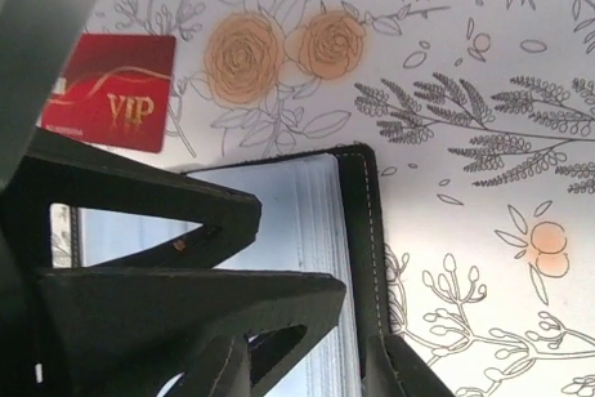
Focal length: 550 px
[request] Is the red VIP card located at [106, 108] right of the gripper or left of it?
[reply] Left
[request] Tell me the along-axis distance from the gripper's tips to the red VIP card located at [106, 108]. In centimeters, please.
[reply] 17.8 cm
